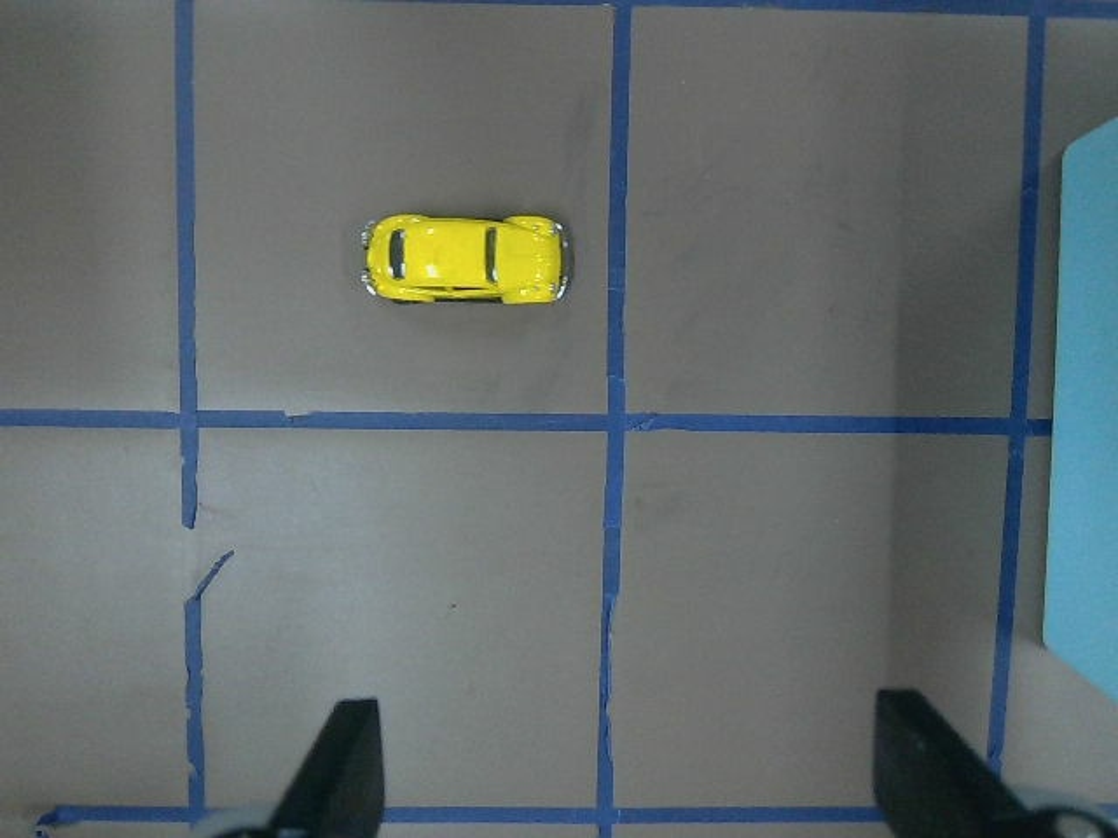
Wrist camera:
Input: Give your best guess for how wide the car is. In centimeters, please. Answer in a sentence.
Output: I'd estimate 4.3 cm.
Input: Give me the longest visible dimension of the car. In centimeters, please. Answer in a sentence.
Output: It measures roughly 11.0 cm.
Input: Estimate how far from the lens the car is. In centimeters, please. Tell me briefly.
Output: 43.2 cm from the camera.
